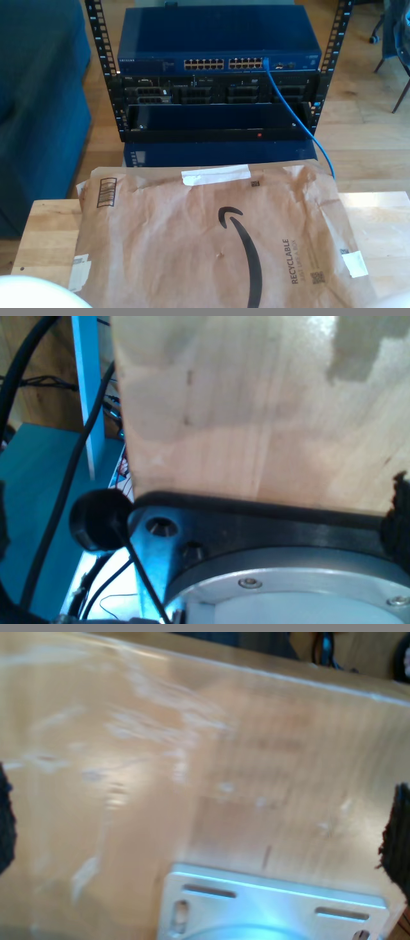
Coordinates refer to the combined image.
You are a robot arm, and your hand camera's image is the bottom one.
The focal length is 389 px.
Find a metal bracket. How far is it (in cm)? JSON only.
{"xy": [269, 902], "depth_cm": 22.4}
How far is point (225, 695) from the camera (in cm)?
18.0
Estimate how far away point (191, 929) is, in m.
0.236
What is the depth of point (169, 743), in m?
0.191
